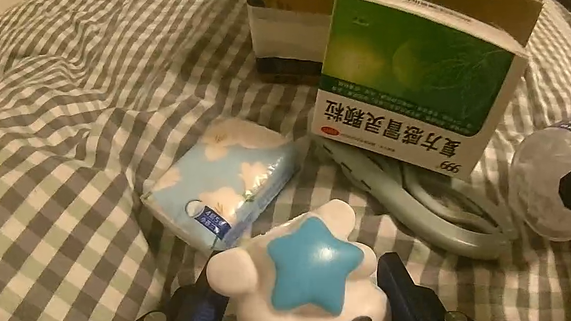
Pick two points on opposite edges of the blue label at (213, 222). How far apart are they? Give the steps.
True span ~ 1.6 cm
Endpoints: (200, 212), (227, 233)
Span in the image = sqrt((227 - 200)**2 + (233 - 212)**2) = 34 px
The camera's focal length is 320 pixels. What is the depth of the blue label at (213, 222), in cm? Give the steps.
Distance = focal length * true span / span in the image = 320 * 1.6 / 34 = 15.1 cm
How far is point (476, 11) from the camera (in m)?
0.17
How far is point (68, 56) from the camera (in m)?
0.28
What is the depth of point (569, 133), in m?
0.11
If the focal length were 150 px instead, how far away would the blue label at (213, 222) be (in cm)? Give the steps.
Distance = focal length * true span / span in the image = 150 * 1.6 / 34 = 7.1 cm
